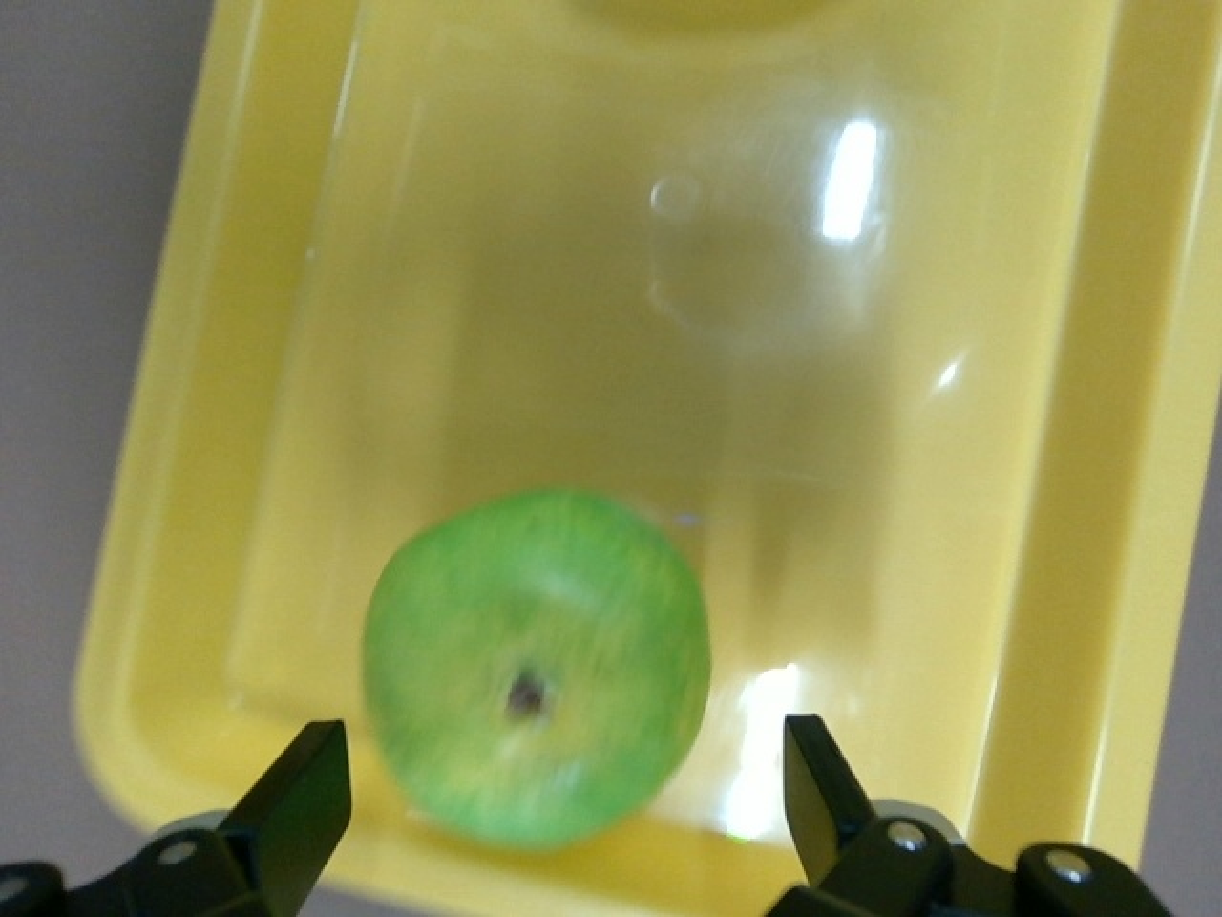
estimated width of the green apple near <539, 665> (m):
0.071
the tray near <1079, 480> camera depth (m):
0.183
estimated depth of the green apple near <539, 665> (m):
0.137
